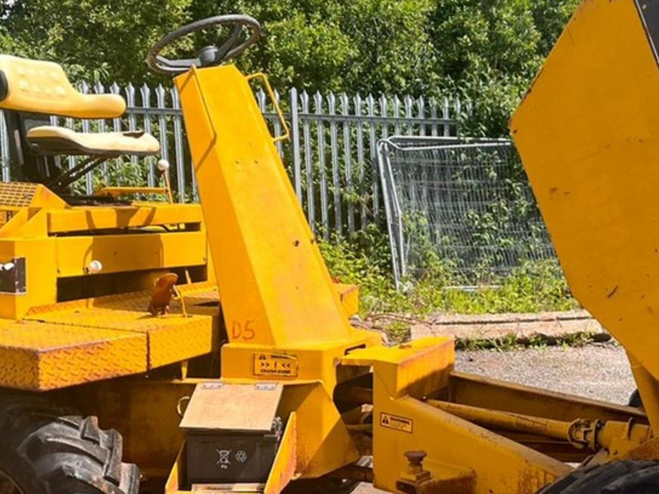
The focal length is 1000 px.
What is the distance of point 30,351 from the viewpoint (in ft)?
11.5

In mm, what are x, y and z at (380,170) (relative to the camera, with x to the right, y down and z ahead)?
(597, -865, 11479)

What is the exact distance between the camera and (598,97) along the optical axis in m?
2.70

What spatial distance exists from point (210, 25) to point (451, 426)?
6.54 ft

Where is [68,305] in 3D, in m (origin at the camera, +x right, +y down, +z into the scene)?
(-1.07, 0.25, 4.25)

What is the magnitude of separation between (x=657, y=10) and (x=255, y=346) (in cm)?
196

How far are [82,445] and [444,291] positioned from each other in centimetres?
737

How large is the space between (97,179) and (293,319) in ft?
21.6

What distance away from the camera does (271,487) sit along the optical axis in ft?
11.6

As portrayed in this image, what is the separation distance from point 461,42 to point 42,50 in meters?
5.85

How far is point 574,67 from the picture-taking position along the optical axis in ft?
8.94

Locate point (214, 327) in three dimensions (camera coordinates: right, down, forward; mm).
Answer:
(-456, 328, 4100)

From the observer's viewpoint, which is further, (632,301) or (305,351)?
(305,351)

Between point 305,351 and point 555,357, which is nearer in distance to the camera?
point 305,351

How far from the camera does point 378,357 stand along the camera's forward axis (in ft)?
12.1

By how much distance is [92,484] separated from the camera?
354cm

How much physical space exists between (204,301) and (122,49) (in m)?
11.0

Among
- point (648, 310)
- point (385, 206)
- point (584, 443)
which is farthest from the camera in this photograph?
point (385, 206)

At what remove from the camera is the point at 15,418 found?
12.1 feet

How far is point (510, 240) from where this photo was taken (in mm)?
11491

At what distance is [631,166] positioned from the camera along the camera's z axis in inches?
104

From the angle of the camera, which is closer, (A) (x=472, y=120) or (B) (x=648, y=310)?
(B) (x=648, y=310)

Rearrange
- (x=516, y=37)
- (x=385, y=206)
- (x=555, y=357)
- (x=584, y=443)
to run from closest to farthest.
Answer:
(x=584, y=443)
(x=555, y=357)
(x=385, y=206)
(x=516, y=37)
